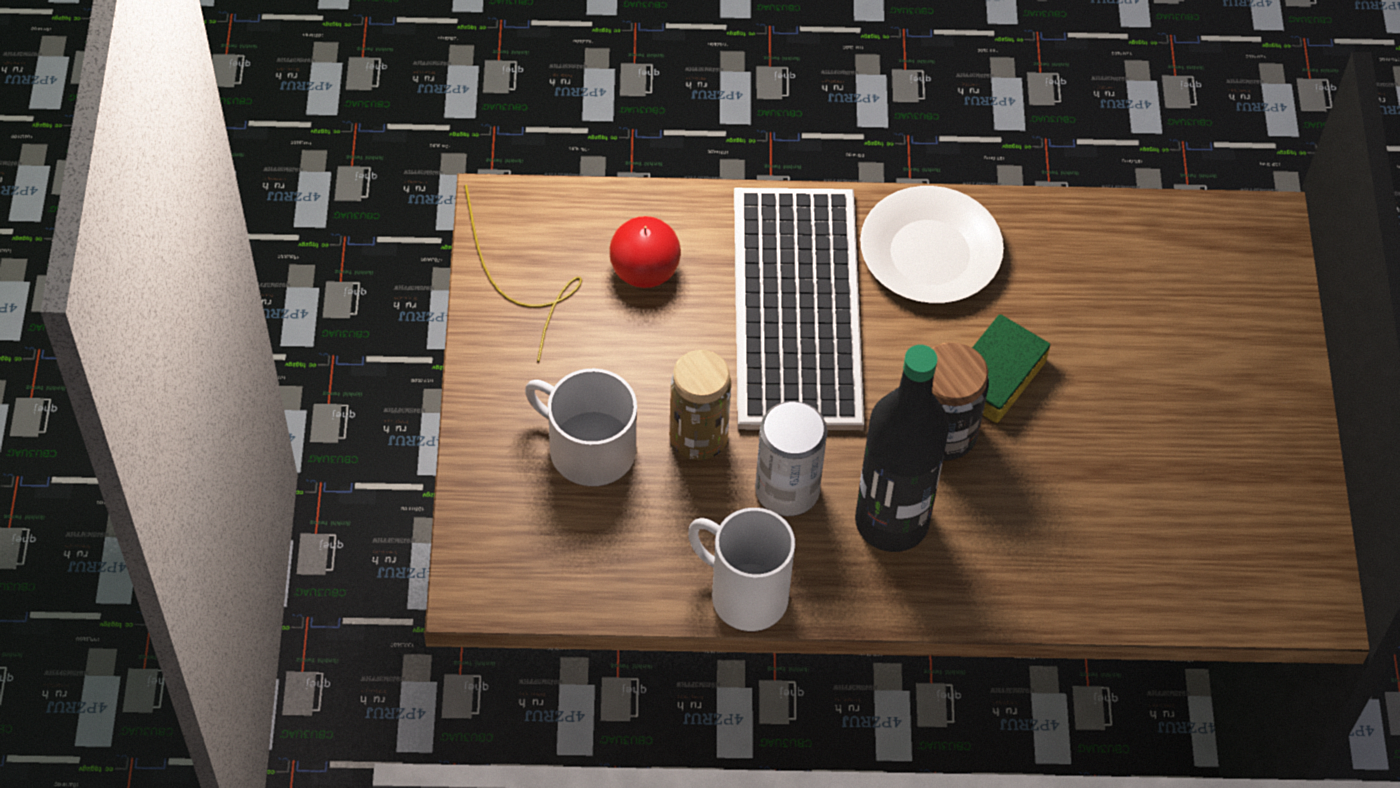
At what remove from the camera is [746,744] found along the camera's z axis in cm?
326.5

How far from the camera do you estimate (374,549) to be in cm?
339.7

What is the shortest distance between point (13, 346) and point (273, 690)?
65.0 centimetres

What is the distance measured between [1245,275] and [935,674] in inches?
29.55

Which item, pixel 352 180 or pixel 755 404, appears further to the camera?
pixel 352 180

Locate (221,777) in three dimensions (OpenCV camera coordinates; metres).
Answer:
(-0.527, 0.422, 2.886)

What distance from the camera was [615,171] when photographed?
373.0 cm

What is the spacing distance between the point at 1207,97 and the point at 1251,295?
107.8 cm

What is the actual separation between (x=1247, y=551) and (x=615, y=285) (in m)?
0.715

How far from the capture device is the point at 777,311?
2.766 meters

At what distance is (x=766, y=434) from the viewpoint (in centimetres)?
256.2

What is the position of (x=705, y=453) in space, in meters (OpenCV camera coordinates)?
(0.006, 0.061, 2.670)

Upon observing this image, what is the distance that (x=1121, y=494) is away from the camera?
8.785 ft

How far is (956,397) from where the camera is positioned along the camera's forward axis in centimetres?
259.3

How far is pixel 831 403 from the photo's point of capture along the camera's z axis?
270.7 centimetres

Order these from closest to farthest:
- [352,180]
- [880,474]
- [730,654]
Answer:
[880,474] < [730,654] < [352,180]

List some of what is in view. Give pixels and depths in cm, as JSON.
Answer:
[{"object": "sponge", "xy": [1009, 363], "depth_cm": 272.0}, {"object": "keyboard", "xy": [797, 304], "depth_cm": 277.5}]

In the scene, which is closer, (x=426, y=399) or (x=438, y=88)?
(x=426, y=399)
